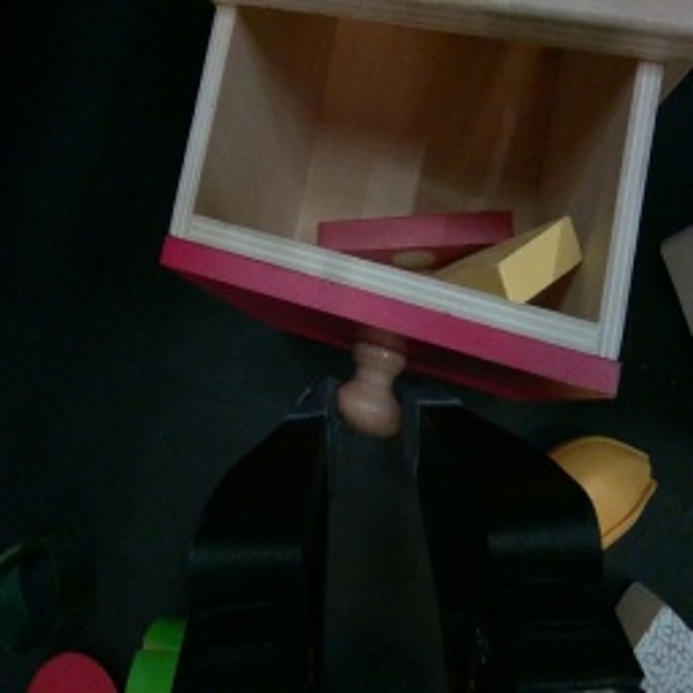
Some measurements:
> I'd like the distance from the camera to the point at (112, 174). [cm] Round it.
approximately 21 centimeters
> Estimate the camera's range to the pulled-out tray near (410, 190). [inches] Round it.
approximately 7 inches
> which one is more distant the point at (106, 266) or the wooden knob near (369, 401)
the point at (106, 266)
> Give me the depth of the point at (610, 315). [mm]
approximately 90 millimeters
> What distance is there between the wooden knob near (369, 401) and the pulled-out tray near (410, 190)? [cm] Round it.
approximately 8 centimeters
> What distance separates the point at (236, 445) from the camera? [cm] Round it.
approximately 20 centimeters
